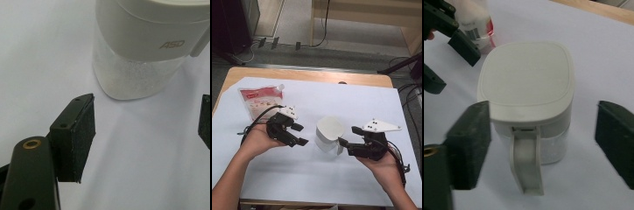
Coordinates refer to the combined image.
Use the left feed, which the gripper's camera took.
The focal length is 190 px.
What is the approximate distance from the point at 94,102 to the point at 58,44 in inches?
3.14

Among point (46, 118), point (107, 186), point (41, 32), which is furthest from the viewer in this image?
point (41, 32)

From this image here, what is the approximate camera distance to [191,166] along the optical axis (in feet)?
0.547

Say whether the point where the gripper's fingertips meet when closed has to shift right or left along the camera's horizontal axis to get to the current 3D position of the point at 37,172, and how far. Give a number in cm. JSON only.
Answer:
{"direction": "left", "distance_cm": 4.4}

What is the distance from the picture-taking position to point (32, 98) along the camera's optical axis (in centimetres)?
18.2

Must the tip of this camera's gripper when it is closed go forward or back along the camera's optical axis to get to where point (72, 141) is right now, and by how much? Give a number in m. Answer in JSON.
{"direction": "back", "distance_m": 0.037}

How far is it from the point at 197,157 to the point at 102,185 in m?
0.093

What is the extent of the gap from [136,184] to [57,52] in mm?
153

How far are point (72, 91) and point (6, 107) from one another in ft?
0.189

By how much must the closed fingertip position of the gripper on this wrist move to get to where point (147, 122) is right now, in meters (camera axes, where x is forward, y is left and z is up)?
(0.072, -0.018, -0.010)

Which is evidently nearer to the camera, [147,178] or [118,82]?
[147,178]

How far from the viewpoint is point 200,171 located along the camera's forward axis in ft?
0.544

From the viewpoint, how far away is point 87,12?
0.780ft

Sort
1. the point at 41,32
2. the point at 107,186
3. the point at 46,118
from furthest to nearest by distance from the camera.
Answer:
the point at 41,32
the point at 46,118
the point at 107,186

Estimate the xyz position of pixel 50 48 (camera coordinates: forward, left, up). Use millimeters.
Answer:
(208, 57, 60)

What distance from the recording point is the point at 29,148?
7.1 cm

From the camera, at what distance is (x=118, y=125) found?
0.584 feet

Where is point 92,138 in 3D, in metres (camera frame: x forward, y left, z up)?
(0.107, 0.007, -0.019)

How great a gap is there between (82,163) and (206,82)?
0.187 metres

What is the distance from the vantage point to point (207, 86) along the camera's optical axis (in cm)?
20.9

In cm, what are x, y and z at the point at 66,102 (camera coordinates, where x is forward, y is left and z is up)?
(18.3, 3.5, 0.2)

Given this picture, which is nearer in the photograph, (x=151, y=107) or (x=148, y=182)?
(x=148, y=182)

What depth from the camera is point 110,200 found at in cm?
15.0

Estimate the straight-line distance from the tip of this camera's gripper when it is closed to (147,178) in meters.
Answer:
0.076

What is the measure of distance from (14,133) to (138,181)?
11.1 cm

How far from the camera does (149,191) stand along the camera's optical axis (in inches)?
6.10

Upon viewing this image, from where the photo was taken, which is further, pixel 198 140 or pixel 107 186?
pixel 198 140
